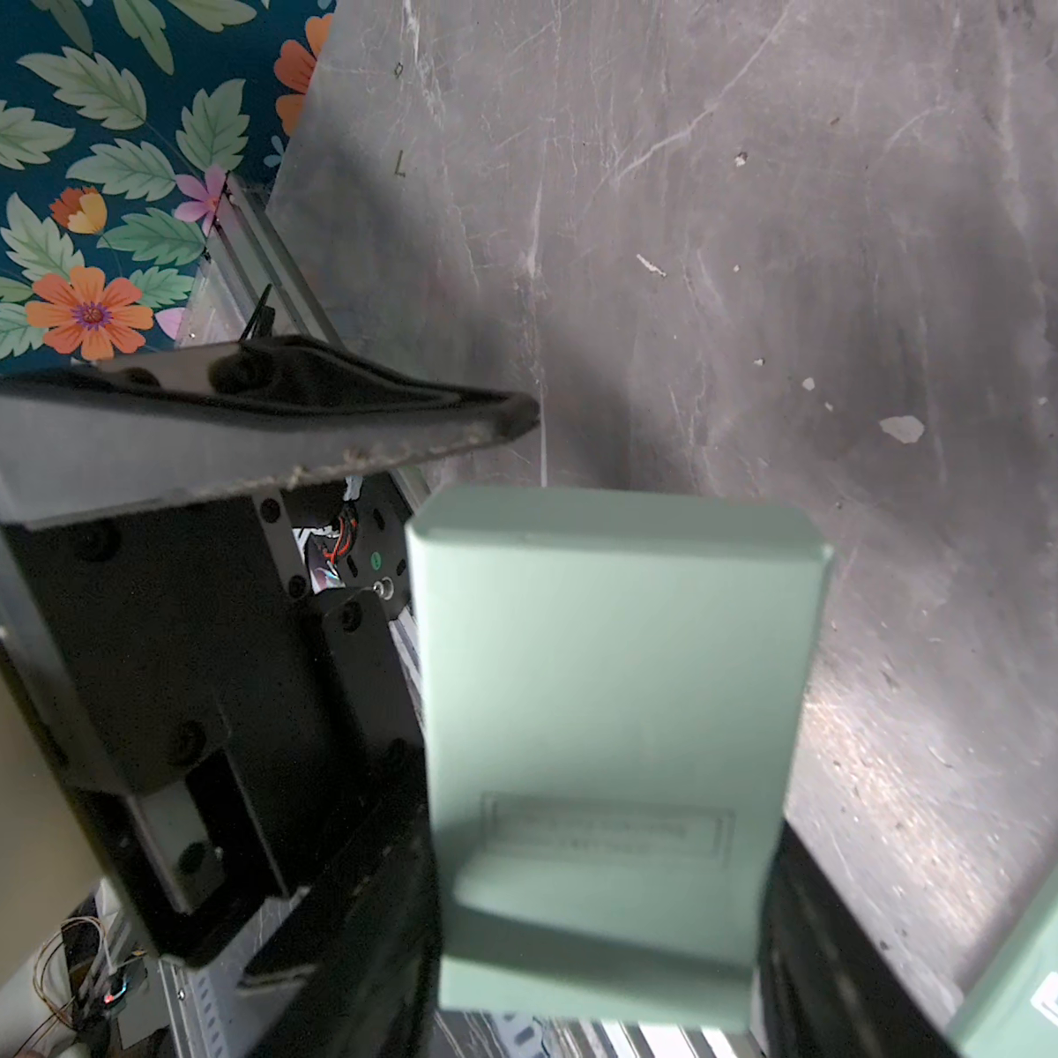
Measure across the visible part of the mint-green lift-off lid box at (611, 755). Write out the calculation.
Real size ~ 5.2 cm
Edge pixels: (427, 742), (789, 769)
Apparent size = sqrt((789 - 427)**2 + (769 - 742)**2) = 363 px
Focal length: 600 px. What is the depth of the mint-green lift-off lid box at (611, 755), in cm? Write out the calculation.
Depth = focal length * real size / apparent size = 600 * 5.2 / 363 = 8.6 cm
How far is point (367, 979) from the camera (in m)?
0.07
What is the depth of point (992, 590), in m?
0.19
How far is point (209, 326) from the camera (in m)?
0.54
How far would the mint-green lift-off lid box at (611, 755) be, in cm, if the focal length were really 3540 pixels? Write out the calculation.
Depth = focal length * real size / apparent size = 3540 * 5.2 / 363 = 50.7 cm
